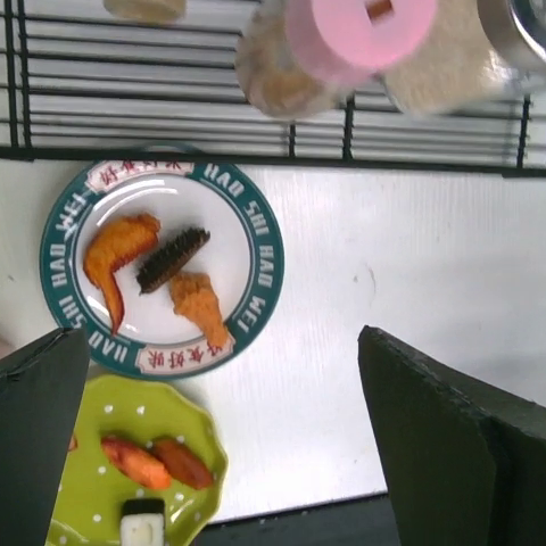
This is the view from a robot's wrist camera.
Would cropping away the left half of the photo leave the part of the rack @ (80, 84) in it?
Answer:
No
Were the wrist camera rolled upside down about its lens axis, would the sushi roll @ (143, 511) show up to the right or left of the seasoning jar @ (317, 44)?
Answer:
Right
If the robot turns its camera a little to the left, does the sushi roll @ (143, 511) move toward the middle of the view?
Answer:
Yes
